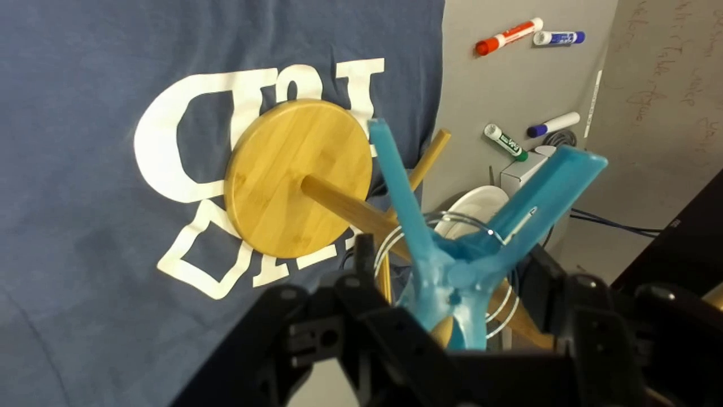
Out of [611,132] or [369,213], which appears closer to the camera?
[369,213]

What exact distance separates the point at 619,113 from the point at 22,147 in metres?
1.350

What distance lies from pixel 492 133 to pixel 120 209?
471mm

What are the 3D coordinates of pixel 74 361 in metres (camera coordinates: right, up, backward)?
(-0.236, -0.129, -0.340)

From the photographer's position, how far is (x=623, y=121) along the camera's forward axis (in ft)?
3.904

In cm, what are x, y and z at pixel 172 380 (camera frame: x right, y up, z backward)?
(-18.7, -17.4, -40.9)

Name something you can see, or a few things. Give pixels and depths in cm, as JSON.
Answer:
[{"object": "peg", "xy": [462, 274], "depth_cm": 15.9}]

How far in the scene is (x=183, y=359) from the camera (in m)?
0.408

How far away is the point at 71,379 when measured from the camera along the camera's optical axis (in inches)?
13.52

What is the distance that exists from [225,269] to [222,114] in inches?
5.86

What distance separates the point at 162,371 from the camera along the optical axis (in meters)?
0.397

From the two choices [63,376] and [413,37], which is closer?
[63,376]

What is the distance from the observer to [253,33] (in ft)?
1.096

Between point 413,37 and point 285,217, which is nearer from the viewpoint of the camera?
point 285,217

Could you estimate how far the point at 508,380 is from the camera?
88 mm

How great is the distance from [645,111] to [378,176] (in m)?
1.030

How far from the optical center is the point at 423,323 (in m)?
0.160

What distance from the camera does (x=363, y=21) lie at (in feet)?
1.293
